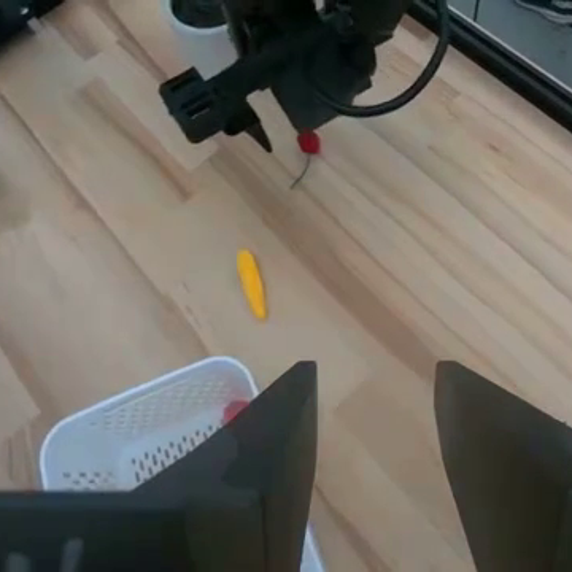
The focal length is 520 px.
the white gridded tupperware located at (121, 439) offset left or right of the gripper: Left by 178 mm.
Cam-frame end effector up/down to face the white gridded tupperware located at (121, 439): Down.
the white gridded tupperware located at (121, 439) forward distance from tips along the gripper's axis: 239 mm.
